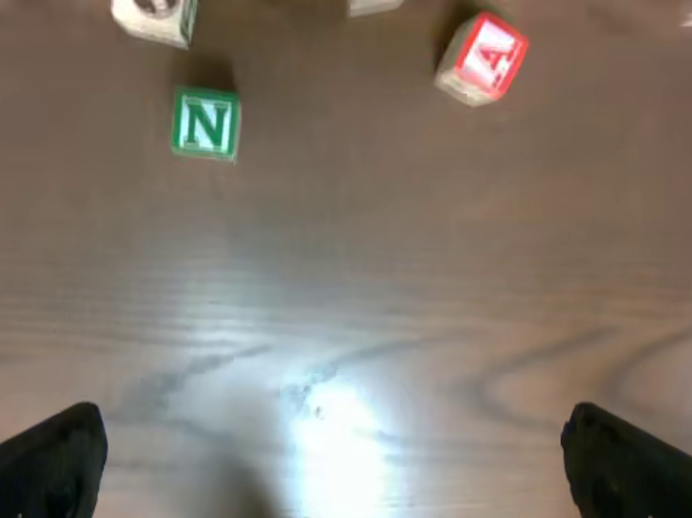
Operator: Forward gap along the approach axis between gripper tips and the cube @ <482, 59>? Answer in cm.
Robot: 18.2
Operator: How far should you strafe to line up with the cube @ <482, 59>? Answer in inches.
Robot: right by 2.9
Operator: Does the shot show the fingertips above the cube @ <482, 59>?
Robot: no
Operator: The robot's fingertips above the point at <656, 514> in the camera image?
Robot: yes
